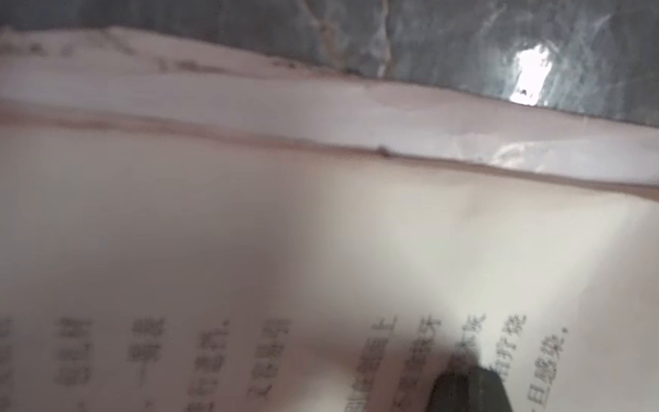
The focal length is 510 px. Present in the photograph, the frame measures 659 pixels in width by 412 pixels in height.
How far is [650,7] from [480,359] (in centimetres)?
6.6

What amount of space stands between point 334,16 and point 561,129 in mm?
42

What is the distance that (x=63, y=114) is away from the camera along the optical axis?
7.4cm

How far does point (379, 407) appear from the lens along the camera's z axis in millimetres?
98

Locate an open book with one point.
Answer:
(139, 244)

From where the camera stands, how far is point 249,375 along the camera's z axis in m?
0.092

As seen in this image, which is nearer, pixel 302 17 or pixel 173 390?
pixel 302 17

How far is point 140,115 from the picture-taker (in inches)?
2.95

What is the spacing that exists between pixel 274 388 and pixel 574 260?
0.178 feet

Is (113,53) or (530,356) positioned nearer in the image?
(113,53)

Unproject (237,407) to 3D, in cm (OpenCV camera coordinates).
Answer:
(-1.3, 2.9, 9.4)

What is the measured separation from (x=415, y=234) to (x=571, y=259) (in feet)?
0.101

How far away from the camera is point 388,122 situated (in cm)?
7.8

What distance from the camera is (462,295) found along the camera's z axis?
8.9 cm

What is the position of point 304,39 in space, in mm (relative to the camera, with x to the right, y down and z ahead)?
(-3, -22, 72)

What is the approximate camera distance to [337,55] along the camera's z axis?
7.3 centimetres

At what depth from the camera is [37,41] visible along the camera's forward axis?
2.77 inches
